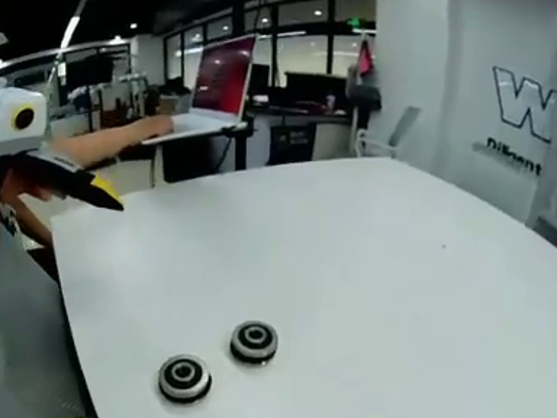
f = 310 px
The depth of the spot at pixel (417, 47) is 1.832 m.
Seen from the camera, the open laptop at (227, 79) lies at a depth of 0.758 m.
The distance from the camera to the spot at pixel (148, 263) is 0.363 m.
